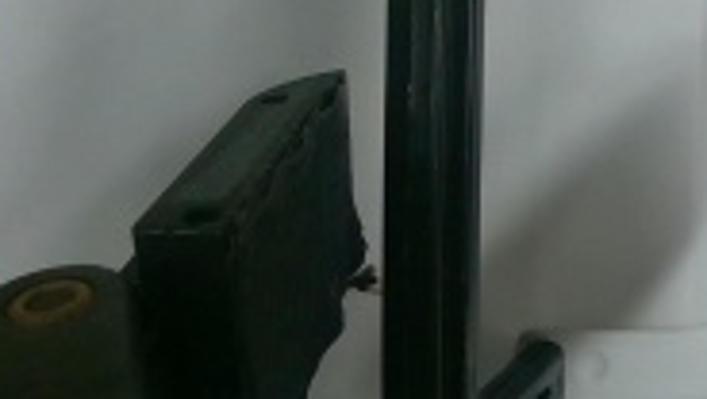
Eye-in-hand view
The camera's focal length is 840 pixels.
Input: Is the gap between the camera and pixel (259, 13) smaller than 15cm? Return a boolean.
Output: true
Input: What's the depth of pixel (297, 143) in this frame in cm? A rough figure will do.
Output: 9cm
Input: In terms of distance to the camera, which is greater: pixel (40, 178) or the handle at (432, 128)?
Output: pixel (40, 178)
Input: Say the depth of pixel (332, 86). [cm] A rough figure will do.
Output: 10cm
